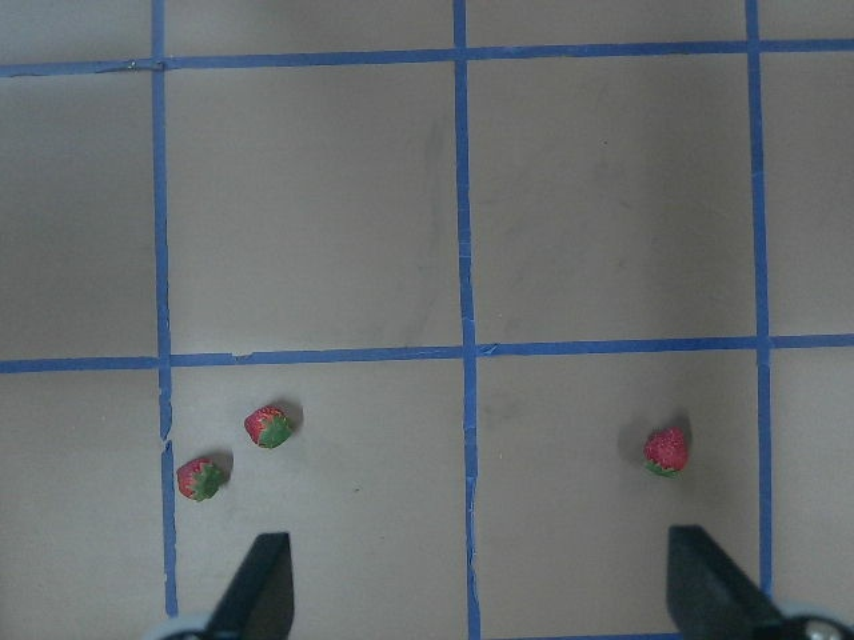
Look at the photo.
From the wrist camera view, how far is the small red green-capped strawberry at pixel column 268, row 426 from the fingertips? 335 millimetres
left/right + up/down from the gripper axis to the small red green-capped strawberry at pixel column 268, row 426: left by 136 millimetres and down by 53 millimetres
